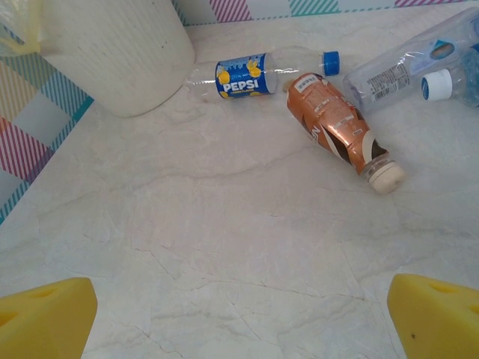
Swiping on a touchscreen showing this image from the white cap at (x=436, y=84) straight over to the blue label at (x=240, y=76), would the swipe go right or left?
left
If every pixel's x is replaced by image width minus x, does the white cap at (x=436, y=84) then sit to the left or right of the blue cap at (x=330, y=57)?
left
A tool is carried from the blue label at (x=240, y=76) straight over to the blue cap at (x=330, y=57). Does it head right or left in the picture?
right
